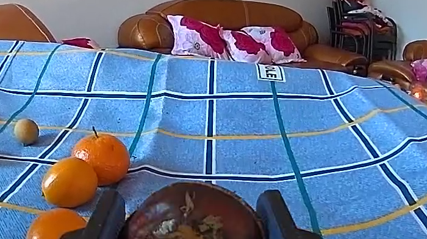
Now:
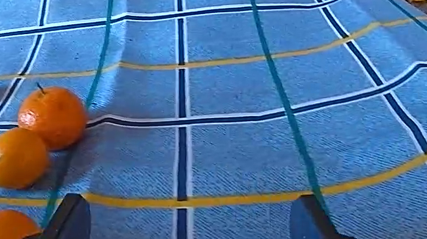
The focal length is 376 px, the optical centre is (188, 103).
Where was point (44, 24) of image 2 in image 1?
[91, 90]
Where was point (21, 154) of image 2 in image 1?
[74, 178]
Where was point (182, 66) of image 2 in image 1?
[210, 137]
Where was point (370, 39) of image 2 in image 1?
[371, 123]
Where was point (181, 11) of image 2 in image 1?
[212, 94]
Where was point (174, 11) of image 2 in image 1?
[206, 93]
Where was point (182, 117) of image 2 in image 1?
[208, 173]
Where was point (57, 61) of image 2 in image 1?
[101, 122]
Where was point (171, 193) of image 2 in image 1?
hidden
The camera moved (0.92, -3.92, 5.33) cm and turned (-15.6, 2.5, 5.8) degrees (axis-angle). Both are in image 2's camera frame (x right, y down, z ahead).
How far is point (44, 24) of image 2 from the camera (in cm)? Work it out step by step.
In image 1: (91, 90)
Lens distortion: too large to triangulate
Depth by eye ≈ 39.2 cm
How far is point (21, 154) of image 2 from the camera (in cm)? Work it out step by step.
In image 1: (74, 178)
Lens distortion: too large to triangulate
Depth by eye ≈ 20.5 cm
